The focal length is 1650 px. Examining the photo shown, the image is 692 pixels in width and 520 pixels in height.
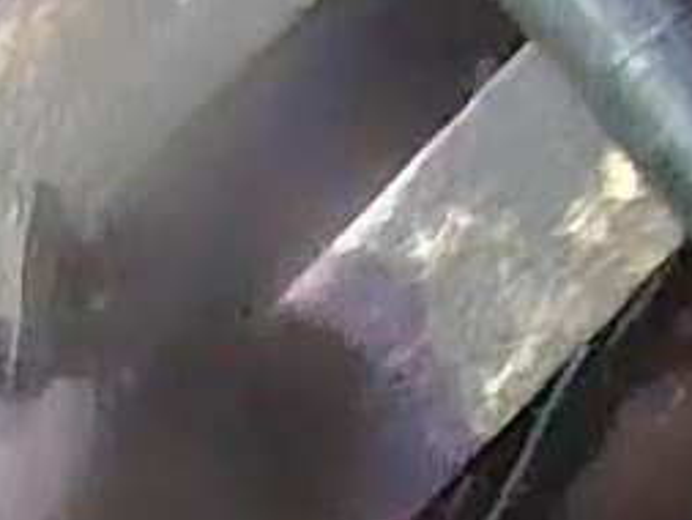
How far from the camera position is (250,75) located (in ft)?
2.033

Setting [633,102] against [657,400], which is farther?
[657,400]

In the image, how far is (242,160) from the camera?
0.620 m

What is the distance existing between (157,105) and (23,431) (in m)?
0.201

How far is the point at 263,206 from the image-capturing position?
619 millimetres

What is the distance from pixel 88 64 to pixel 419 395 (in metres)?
0.177

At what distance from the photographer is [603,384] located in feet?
2.346

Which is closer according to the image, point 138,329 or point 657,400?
point 138,329

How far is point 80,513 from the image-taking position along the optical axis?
23.90 inches

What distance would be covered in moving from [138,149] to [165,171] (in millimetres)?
14

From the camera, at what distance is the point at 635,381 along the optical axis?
0.715 meters

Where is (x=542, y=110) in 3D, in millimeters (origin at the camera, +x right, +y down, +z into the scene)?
(72, -55, 617)

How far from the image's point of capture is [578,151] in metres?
0.617

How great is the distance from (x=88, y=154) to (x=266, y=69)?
2.98 inches

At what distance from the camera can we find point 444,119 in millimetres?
634

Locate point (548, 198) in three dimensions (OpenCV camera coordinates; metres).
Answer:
(0.074, -0.023, 0.618)

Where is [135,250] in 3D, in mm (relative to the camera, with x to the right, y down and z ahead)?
(-79, -3, 620)

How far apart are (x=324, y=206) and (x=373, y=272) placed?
31 millimetres

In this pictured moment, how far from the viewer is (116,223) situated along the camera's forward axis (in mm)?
620

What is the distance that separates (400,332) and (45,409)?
18.5cm
